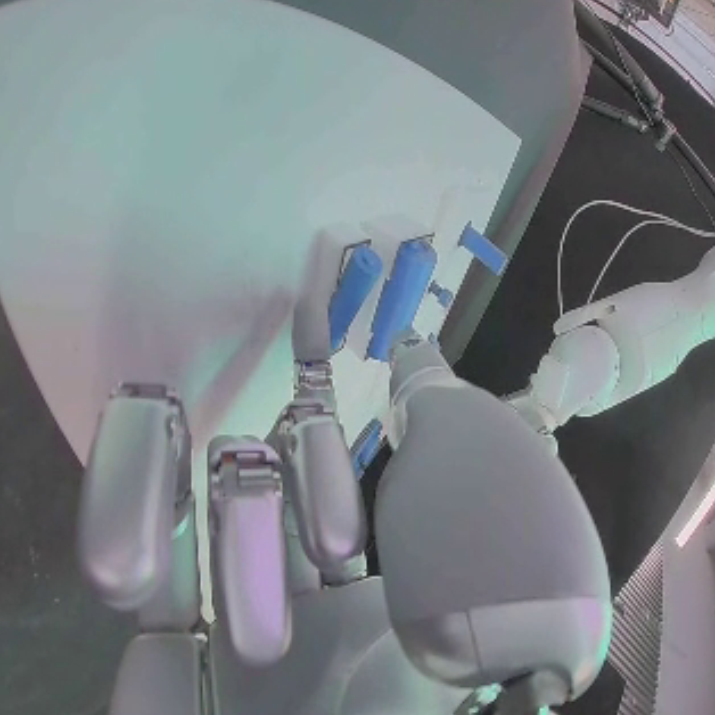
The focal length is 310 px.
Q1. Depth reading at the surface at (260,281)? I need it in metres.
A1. It's roughly 0.116 m from the lens.

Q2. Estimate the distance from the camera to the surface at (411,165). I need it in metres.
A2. Roughly 0.154 m from the viewpoint.

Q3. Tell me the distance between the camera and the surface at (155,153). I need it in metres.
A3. I'd say 0.063 m.

